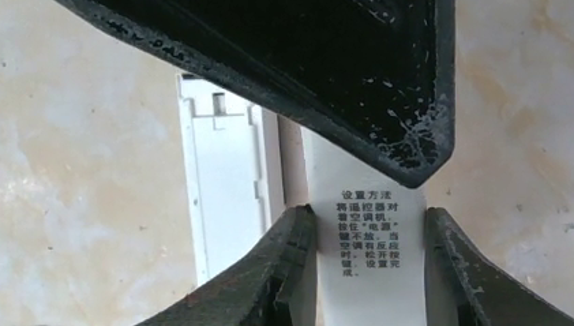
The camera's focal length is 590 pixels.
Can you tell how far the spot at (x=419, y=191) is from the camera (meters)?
Approximately 0.140 m.
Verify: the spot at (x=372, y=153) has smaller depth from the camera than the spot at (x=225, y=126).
Yes.
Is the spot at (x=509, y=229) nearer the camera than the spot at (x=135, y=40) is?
No.
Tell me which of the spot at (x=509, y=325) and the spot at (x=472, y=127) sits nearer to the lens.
The spot at (x=509, y=325).
